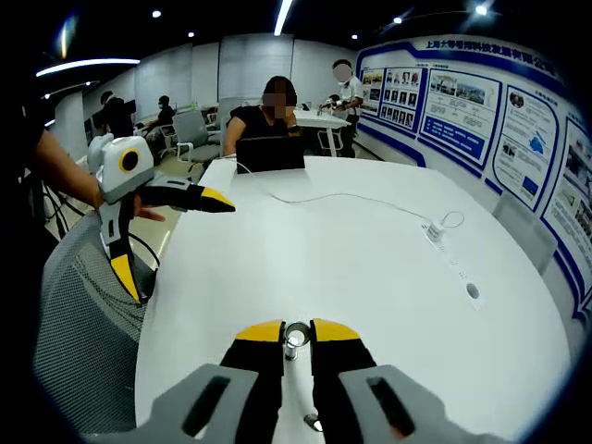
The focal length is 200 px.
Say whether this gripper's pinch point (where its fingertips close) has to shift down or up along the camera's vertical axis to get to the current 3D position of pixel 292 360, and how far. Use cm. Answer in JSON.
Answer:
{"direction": "down", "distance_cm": 9.5}

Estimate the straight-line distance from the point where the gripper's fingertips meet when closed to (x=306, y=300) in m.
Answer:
0.145

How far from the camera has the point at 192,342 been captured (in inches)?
7.61

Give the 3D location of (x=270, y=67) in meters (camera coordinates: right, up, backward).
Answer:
(-0.626, 3.520, -3.106)

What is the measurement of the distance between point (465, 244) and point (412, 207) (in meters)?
0.197

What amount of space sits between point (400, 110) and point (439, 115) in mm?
874

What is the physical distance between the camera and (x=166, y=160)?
295.8 centimetres

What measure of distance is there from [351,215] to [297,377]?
1.163 feet

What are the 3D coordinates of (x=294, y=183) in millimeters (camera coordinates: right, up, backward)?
(-14, 131, -548)

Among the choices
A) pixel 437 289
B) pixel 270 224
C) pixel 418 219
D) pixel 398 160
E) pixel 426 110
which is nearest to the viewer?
pixel 437 289

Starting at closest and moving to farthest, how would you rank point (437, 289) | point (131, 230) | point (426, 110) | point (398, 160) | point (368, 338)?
1. point (368, 338)
2. point (437, 289)
3. point (131, 230)
4. point (426, 110)
5. point (398, 160)

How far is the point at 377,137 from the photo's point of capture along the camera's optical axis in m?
3.212

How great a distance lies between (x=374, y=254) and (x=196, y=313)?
31.5cm

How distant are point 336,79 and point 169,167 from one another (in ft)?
12.913

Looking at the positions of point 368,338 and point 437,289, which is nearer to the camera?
point 368,338

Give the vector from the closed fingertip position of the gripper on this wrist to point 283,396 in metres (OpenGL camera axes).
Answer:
(-0.022, -0.124, -0.032)

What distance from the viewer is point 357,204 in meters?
0.479

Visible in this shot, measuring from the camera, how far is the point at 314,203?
1.526 ft

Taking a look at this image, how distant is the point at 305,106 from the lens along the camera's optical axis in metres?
2.823

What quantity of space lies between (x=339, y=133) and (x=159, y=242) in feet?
7.389

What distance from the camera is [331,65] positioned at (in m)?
3.199

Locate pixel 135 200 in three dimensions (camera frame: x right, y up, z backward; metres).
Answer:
(-0.218, 0.039, -0.189)

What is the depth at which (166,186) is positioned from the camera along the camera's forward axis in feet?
0.655

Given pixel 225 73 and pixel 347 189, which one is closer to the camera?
pixel 347 189

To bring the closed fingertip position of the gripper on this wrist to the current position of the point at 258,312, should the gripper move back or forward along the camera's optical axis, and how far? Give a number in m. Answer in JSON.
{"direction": "forward", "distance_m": 0.119}

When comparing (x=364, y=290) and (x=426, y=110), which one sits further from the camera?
(x=426, y=110)

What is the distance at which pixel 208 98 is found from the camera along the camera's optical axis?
324.1 cm
